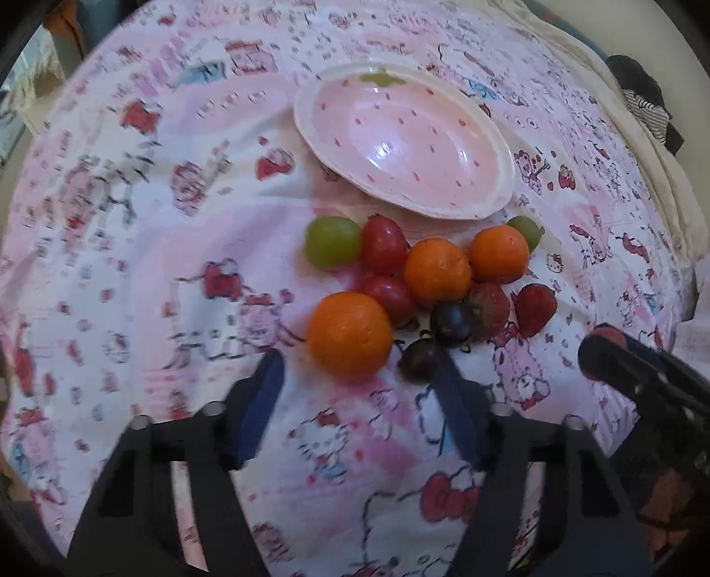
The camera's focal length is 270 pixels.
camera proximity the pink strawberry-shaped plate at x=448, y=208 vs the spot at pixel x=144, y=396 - The spot at pixel x=144, y=396.
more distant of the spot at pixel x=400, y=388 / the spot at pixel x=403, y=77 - The spot at pixel x=403, y=77.
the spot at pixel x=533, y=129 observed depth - 244 mm.
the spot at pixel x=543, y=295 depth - 158 mm.
